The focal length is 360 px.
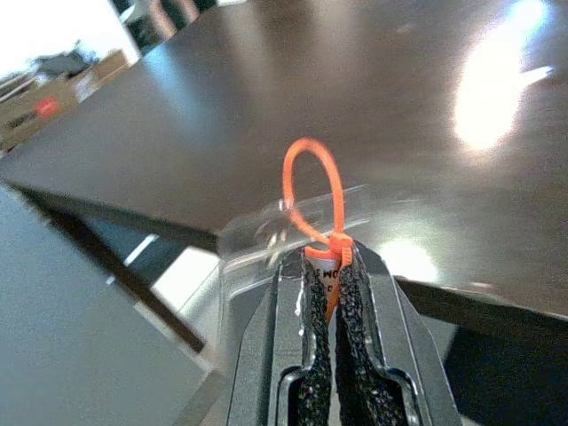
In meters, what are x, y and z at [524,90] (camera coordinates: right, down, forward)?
(0.205, -0.105, 0.311)

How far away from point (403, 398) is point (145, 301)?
862 mm

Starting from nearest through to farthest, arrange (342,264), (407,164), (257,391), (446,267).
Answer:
(257,391), (342,264), (446,267), (407,164)

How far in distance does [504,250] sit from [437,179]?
0.075 meters

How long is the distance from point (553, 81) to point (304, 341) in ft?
1.167

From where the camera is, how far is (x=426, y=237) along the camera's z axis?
224 mm

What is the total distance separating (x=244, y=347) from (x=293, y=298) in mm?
15

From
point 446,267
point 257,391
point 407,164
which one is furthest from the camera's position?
point 407,164

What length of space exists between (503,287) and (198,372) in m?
0.886

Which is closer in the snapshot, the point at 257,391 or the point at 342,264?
the point at 257,391

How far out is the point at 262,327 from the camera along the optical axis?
0.075m

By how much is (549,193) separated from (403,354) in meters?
0.214

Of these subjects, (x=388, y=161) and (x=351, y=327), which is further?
(x=388, y=161)

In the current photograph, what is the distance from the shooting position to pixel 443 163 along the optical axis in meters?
0.272

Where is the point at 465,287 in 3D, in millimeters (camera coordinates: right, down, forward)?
(95, 40, 192)

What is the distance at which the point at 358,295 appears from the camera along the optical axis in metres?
0.081

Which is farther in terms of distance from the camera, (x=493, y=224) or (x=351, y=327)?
(x=493, y=224)

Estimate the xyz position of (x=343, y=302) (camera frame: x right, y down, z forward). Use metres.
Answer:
(0.013, 0.020, 0.082)

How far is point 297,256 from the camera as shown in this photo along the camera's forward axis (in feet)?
0.308

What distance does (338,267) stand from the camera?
97 mm

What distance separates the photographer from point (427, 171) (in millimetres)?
270

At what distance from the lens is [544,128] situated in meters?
0.270

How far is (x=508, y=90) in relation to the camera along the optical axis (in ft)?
1.046
